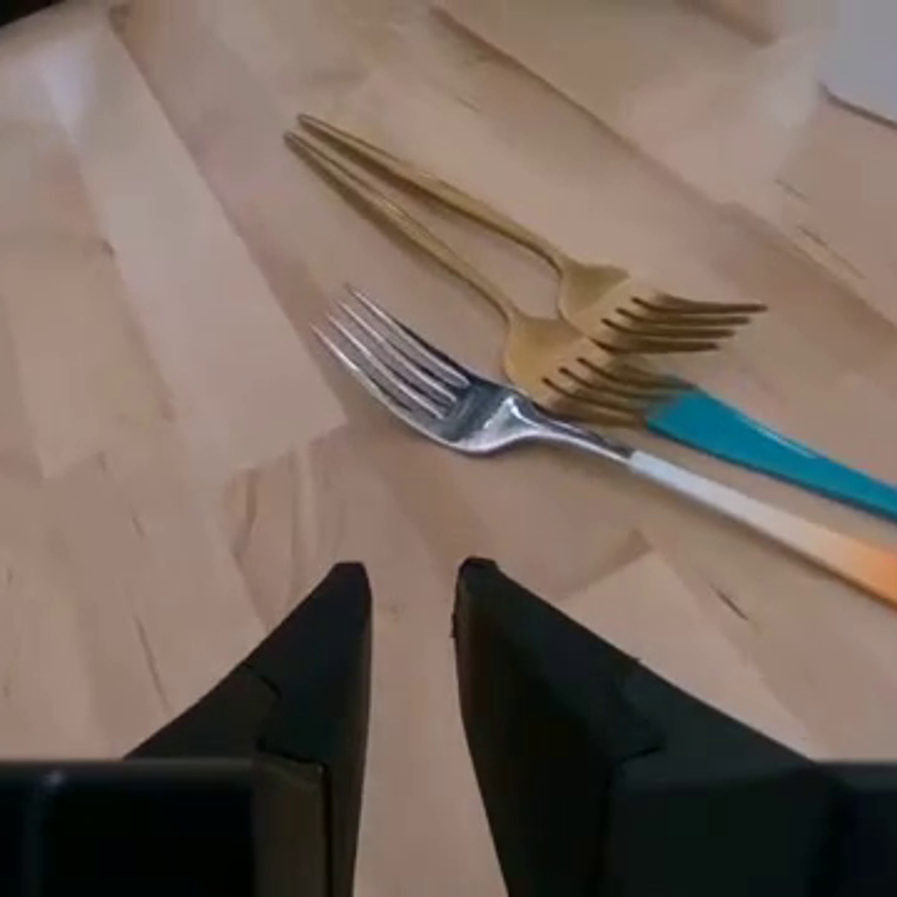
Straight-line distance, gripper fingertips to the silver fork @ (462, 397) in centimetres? about 12.6 centimeters
